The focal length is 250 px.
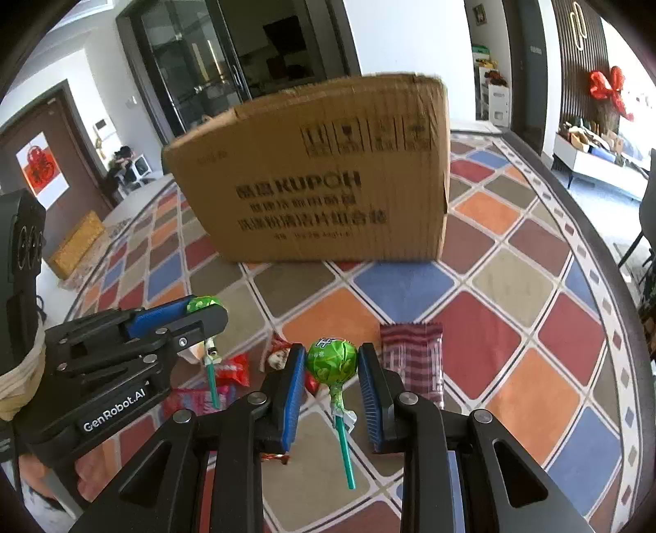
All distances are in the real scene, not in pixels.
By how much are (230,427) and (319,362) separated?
0.051 m

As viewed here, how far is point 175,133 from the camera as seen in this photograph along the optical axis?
1454 mm

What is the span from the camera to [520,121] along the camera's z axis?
2.000 metres

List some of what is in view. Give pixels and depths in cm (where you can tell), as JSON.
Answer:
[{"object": "plaid wrapper", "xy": [412, 361], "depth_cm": 15.6}, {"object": "yellow box", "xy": [78, 245]}]

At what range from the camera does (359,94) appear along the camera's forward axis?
0.117 metres

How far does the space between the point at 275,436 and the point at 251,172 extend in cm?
17.6

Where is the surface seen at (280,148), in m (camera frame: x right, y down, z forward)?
(-0.035, -0.092, 0.155)

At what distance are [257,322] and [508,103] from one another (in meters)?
3.705

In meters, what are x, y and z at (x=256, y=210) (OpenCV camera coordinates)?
(-0.064, -0.061, 0.205)

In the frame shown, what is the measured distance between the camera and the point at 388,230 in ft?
0.640

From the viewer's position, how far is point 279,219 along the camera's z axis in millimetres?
208

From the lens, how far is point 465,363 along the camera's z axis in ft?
0.504

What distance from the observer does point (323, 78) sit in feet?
3.928

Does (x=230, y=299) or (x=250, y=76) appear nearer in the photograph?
(x=230, y=299)

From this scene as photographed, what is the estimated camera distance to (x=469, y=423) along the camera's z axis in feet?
0.208

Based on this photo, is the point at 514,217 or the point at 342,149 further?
the point at 514,217

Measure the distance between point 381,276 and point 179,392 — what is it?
7.90 inches

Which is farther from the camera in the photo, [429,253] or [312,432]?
[429,253]
